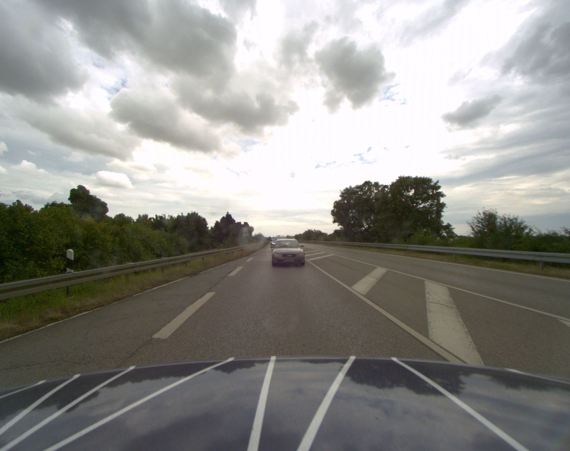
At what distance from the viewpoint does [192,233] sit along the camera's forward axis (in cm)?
5003

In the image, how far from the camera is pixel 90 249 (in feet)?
49.7

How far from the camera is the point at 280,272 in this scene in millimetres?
10710

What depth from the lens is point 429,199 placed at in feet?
88.6

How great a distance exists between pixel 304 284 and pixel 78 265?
15.6 m

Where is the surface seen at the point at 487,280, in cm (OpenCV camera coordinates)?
(679, 187, 817)

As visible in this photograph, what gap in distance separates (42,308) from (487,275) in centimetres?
1372

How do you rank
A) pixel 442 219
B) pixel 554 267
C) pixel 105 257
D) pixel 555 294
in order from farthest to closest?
pixel 442 219
pixel 105 257
pixel 554 267
pixel 555 294

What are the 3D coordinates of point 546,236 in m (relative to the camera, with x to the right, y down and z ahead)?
(11.25, 0.51, 10.71)

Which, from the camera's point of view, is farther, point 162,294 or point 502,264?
point 502,264

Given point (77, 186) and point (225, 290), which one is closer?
point (225, 290)

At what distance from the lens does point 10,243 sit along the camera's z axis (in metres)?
11.6

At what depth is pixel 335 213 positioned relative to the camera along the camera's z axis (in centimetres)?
3767

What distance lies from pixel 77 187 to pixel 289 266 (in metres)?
24.0

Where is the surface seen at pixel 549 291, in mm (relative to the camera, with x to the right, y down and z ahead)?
(7113, 1797, 6607)

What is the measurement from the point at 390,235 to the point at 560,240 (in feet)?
72.3

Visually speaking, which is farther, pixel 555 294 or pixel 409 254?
pixel 409 254

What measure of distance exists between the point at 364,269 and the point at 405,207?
18829 millimetres

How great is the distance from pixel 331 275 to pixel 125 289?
24.1ft

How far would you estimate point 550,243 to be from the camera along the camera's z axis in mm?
10613

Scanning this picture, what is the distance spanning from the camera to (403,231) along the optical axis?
88.8 feet

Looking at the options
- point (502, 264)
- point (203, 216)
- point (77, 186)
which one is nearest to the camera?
point (502, 264)

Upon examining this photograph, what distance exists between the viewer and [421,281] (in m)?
8.16
